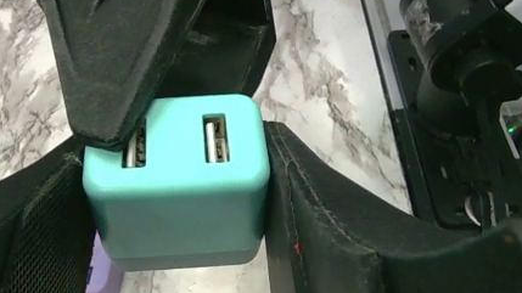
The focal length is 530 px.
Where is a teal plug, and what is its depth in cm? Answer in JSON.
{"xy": [174, 179], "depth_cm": 11.0}
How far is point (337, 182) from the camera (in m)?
0.10
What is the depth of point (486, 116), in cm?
37.4
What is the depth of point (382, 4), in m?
0.55
